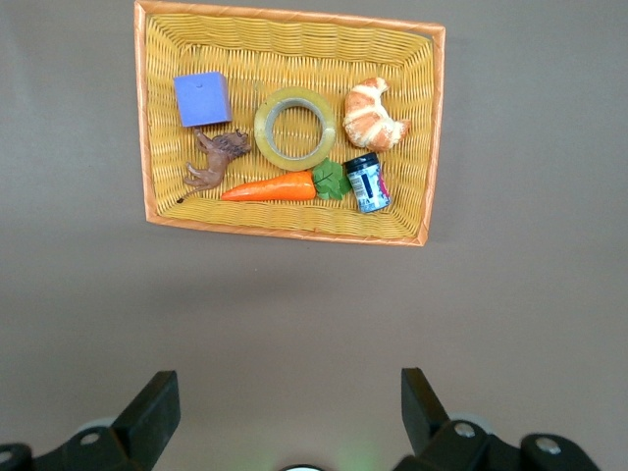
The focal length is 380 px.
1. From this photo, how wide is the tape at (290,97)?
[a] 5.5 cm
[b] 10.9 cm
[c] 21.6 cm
[b] 10.9 cm
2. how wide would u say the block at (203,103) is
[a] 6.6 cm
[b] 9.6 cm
[a] 6.6 cm
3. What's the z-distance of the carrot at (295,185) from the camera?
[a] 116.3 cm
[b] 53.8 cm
[b] 53.8 cm
